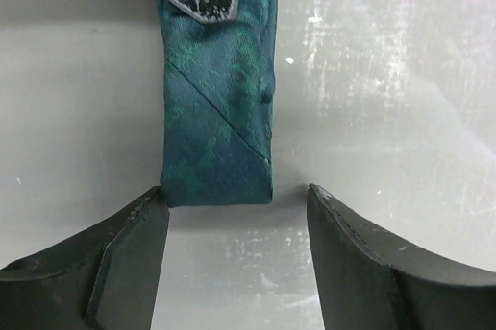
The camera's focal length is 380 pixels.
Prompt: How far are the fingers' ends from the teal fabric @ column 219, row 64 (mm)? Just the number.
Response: 55

